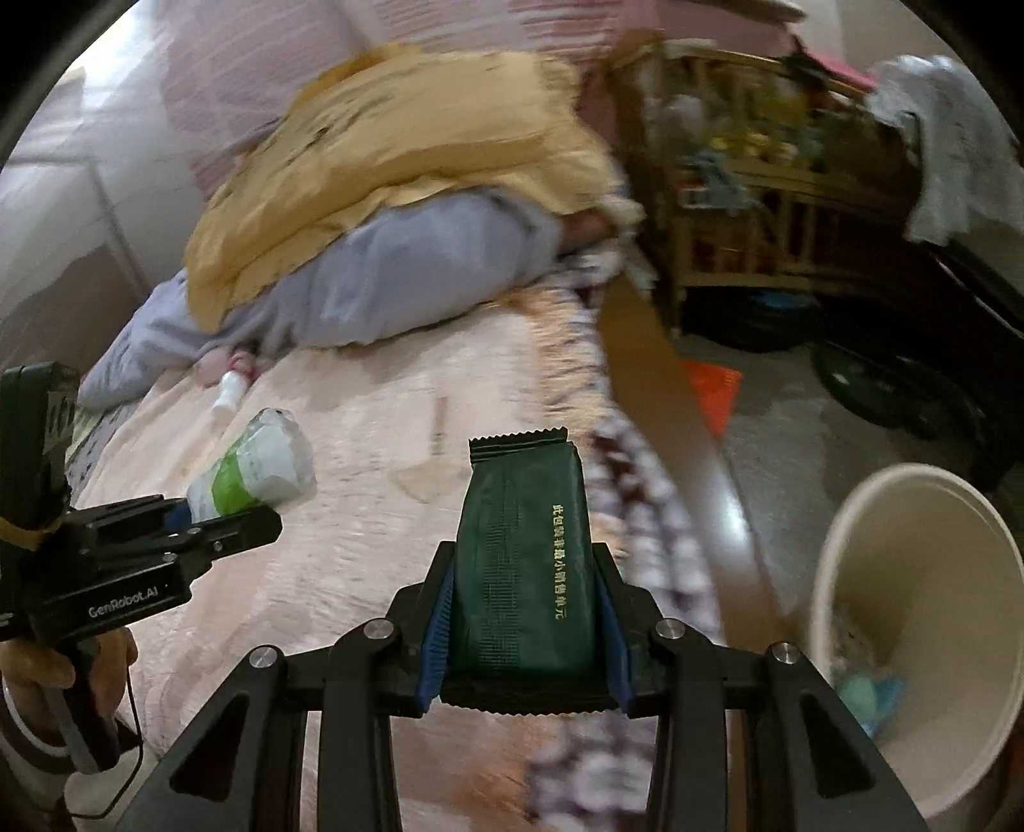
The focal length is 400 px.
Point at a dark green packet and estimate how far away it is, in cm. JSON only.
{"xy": [524, 608], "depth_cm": 9.3}
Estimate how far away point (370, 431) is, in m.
0.346
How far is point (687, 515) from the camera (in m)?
0.202
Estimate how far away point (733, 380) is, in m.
0.749
